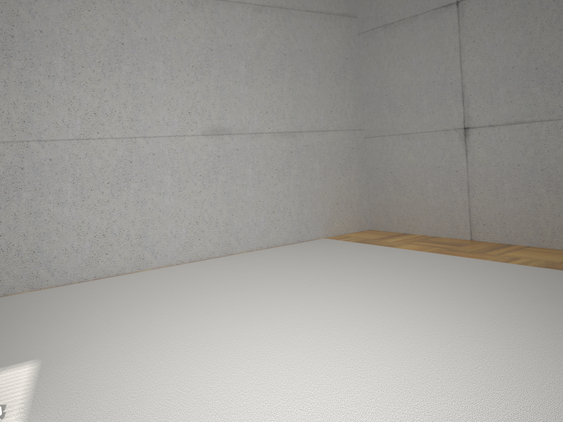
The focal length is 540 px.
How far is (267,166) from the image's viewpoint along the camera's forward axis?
560 centimetres

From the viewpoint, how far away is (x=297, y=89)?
5773 millimetres

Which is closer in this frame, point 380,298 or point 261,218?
point 380,298

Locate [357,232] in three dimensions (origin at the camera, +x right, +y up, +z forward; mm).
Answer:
(885, -243, 6340)

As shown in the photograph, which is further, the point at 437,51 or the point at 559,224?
the point at 437,51

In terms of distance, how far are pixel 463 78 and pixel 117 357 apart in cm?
404

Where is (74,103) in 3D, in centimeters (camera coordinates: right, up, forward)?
(-172, 90, 448)

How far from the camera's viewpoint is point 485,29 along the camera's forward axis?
16.0 feet

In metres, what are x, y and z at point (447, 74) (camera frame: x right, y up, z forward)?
(1.64, 1.36, 5.29)

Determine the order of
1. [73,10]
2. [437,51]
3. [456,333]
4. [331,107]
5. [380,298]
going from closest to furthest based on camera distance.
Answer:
[456,333]
[380,298]
[73,10]
[437,51]
[331,107]

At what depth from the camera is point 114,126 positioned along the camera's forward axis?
4680 millimetres

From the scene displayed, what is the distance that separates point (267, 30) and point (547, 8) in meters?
2.62

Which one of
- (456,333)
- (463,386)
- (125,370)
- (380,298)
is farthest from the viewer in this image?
(380,298)

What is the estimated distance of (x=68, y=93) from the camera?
4446 mm

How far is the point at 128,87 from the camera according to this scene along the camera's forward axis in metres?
4.73

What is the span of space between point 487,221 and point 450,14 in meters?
2.03

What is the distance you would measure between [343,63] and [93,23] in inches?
111

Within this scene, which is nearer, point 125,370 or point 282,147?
point 125,370

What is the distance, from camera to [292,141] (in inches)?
227

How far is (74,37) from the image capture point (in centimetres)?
444

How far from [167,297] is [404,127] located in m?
3.26

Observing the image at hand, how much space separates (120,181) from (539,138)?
364cm

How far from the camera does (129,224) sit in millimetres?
4805
